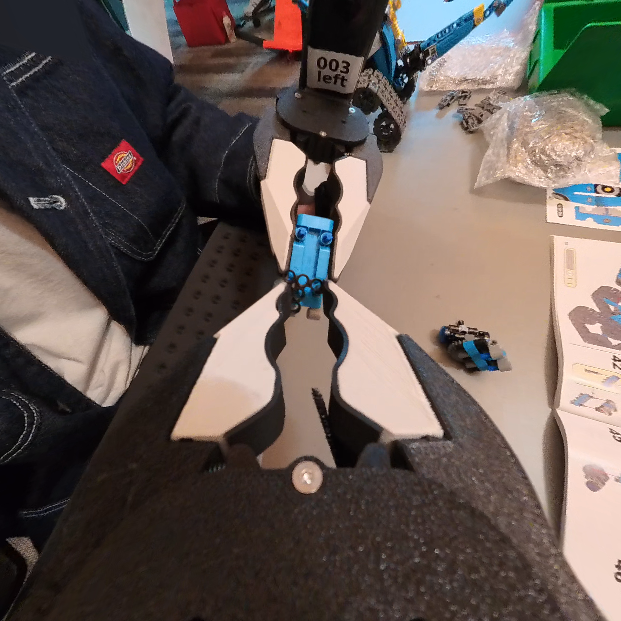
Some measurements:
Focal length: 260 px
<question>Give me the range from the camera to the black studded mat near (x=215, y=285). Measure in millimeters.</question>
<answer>It's about 298 mm away.</answer>
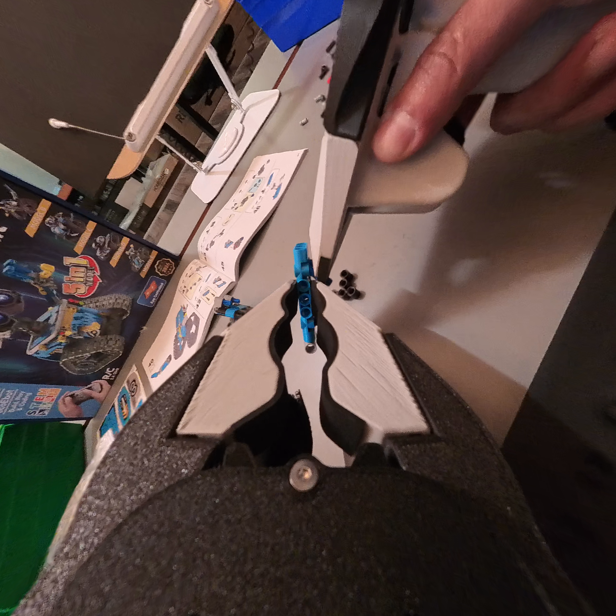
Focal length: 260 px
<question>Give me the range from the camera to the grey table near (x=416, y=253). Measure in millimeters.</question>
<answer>It's about 178 mm away.</answer>
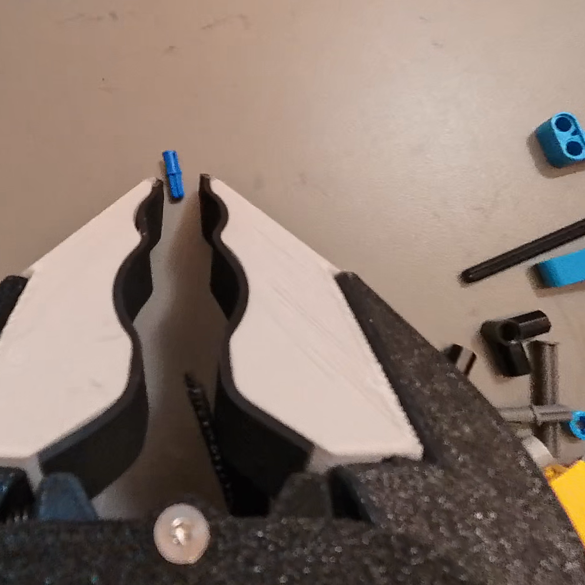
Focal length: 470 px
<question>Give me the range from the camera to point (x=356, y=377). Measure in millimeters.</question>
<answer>It's about 80 mm away.</answer>
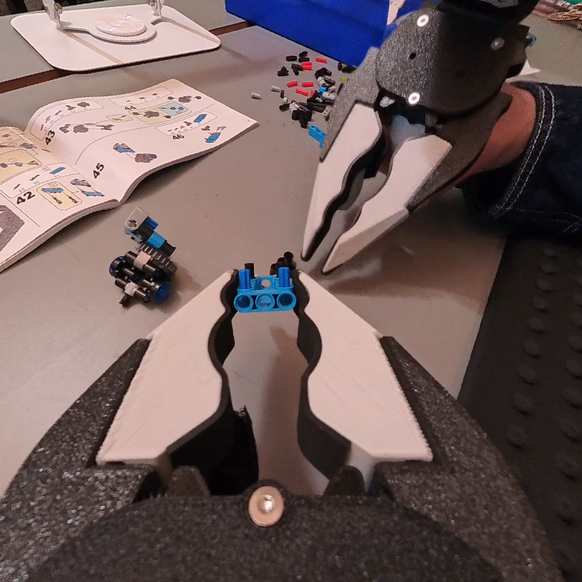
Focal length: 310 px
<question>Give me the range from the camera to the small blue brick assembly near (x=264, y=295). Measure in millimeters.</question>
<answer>It's about 119 mm away.</answer>
